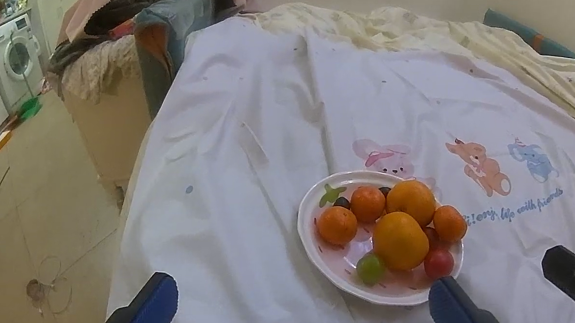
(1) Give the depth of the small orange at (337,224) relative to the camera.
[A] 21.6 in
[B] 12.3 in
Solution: B
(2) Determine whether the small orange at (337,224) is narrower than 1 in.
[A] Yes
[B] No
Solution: B
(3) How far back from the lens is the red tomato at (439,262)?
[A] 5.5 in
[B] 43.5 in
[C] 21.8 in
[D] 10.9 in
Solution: D
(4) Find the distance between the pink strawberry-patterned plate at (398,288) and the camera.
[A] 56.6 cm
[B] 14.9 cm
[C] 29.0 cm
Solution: C
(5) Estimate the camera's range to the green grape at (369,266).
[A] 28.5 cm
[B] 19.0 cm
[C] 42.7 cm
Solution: A
